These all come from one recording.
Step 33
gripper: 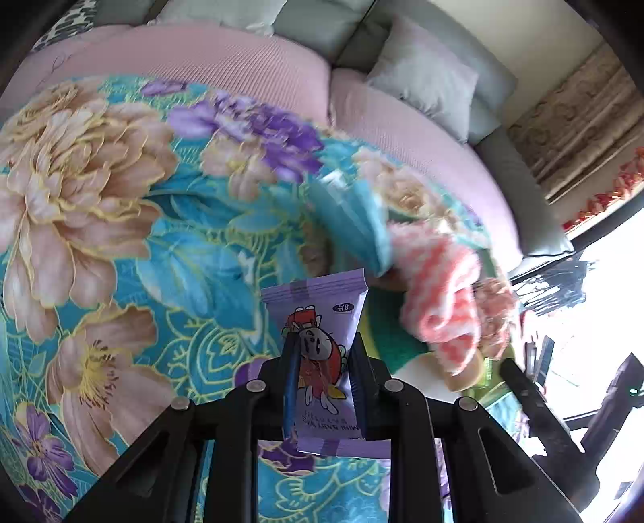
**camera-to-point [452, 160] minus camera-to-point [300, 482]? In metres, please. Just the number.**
0.394

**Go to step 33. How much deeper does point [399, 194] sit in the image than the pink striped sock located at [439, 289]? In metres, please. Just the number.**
0.166

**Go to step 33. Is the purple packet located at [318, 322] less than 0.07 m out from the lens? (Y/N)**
N

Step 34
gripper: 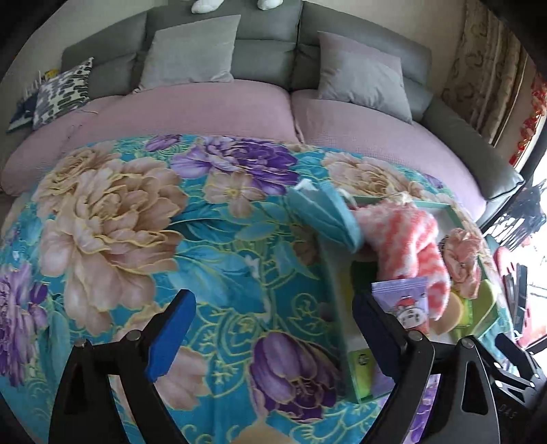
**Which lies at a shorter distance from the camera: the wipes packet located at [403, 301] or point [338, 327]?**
wipes packet located at [403, 301]

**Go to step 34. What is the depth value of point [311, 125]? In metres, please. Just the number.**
0.488

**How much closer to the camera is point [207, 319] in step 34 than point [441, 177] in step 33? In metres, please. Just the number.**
0.285

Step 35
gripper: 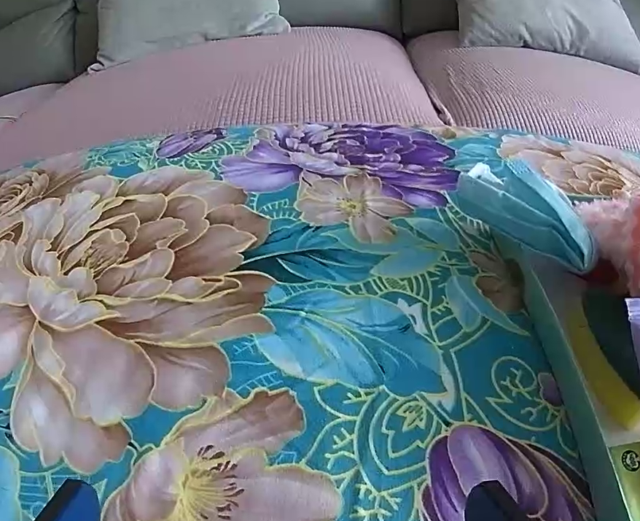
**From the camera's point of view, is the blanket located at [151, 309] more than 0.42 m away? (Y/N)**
N

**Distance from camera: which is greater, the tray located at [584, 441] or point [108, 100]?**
point [108, 100]

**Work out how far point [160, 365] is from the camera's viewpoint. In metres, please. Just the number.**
0.235

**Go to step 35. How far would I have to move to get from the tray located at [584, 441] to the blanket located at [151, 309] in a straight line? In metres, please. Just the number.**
0.256

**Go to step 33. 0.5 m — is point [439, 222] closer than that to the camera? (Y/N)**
Y

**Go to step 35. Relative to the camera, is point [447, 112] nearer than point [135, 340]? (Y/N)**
N

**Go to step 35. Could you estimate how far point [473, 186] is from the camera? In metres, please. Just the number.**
0.247

